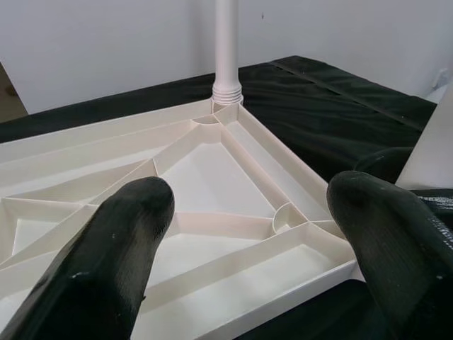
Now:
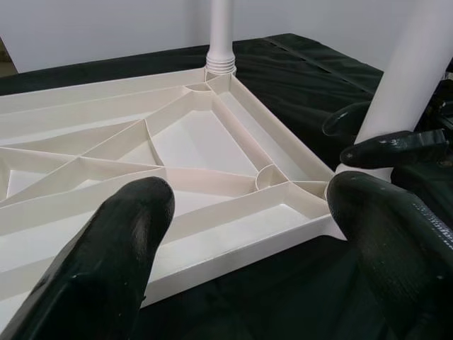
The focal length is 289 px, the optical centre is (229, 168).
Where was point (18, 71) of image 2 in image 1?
[28, 113]
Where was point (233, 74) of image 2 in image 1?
[241, 103]
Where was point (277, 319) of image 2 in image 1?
out of view
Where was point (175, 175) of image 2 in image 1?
[186, 220]
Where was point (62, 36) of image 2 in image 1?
[70, 76]
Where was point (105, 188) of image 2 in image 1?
hidden
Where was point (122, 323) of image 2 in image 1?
on the gripper
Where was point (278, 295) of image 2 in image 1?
out of view
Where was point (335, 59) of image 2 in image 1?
[344, 80]
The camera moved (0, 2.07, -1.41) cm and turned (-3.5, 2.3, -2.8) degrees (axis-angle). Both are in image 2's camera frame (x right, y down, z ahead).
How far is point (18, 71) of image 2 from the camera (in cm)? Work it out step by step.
Match in image 1: (28, 113)
Lens distortion: small
Without the rotation = (28, 113) rotated by (3.5, -2.3, 2.8) degrees = (11, 82)
Disparity in y = 82 - 71 = 11 px
Pixels from centre = 82 - 168 = -86 px
Depth = (focal length × move down - pixels from centre × move ahead) / disparity = (289 × 2.07 - (-86) × (-1.41)) / 11 = (598.23 - 121.26) / 11 = 476.97 / 11 = 43.4 cm
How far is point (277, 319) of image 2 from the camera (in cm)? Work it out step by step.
Match in image 1: out of view, so can't triangulate
Estimated depth ≈ 18.3 cm
